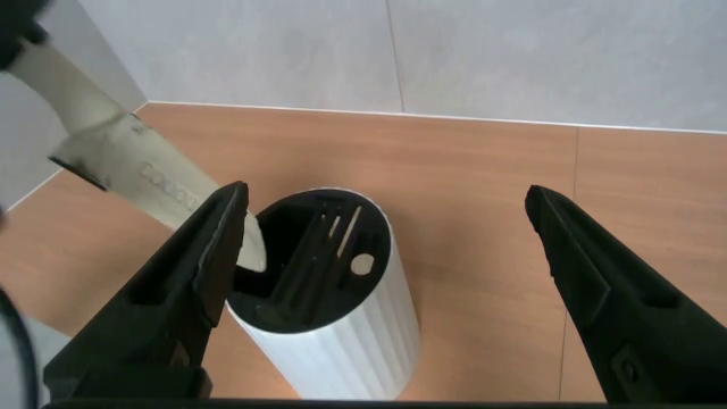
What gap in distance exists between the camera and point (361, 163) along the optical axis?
0.712 meters

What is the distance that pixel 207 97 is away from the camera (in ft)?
3.069

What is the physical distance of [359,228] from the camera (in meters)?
0.308

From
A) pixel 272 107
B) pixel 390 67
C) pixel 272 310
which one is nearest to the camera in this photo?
pixel 272 310

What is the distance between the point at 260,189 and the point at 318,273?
484mm

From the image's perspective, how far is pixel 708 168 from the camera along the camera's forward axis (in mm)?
521

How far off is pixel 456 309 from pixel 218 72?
740 mm

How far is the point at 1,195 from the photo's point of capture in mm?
805

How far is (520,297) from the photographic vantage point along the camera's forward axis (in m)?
0.456

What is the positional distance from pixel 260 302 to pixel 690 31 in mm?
596

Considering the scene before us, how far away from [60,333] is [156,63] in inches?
26.06

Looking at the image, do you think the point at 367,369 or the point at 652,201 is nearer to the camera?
the point at 367,369

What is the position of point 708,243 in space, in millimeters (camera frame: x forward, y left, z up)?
(451, -430, -47)

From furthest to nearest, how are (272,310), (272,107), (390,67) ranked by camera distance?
(272,107) > (390,67) > (272,310)

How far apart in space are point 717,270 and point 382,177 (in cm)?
47.0

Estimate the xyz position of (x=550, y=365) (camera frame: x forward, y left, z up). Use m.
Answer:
(0.393, -0.203, -0.172)

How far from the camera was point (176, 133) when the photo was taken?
3.061ft

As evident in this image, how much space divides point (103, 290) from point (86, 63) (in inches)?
24.21

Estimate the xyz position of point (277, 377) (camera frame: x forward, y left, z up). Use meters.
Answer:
(0.447, 0.102, -0.210)

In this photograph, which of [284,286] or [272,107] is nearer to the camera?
[284,286]

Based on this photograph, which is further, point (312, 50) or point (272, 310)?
point (312, 50)

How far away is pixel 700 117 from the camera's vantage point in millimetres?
523

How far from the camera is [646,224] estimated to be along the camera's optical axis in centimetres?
48.7
